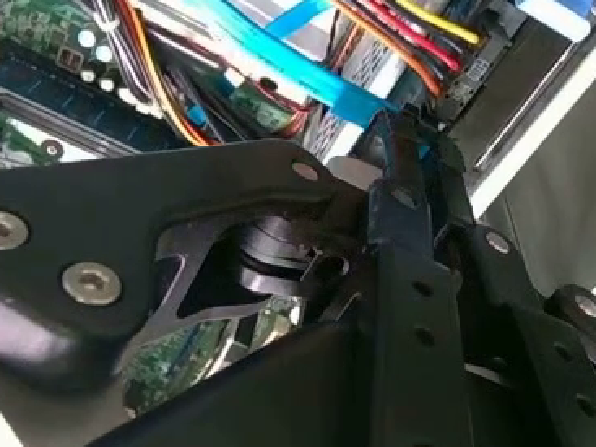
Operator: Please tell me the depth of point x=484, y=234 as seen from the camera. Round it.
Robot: It's 12 centimetres away.
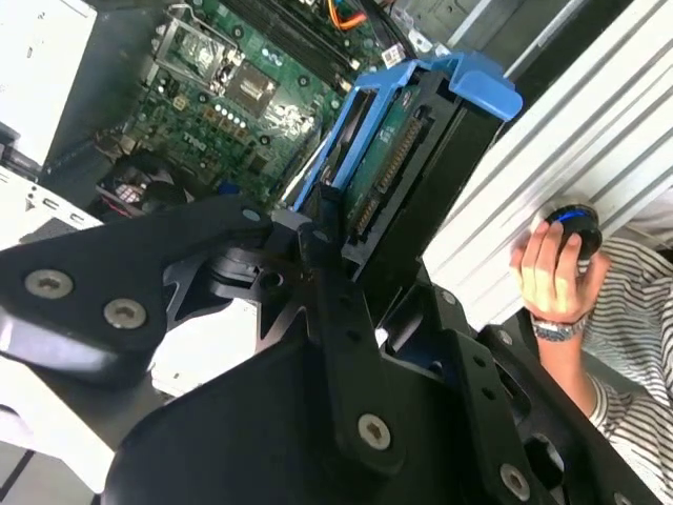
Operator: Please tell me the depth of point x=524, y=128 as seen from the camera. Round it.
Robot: It's 45 centimetres away.
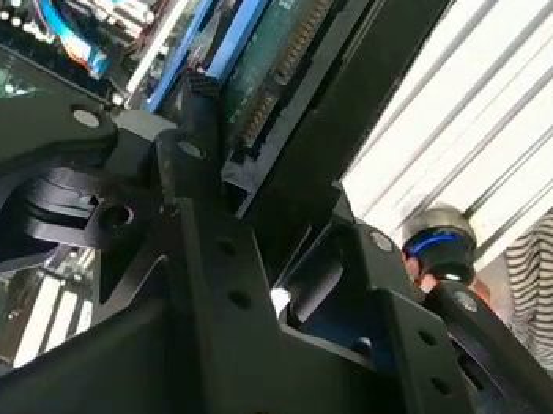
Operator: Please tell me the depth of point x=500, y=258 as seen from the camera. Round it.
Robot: It's 86 centimetres away.
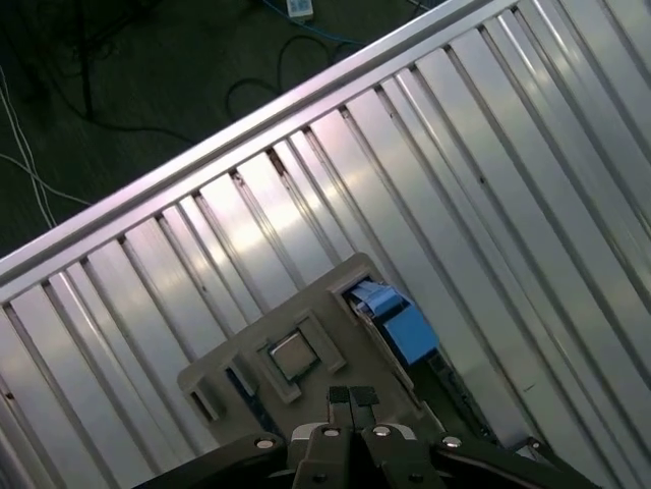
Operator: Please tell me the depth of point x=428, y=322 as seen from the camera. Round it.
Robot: It's 38 centimetres away.
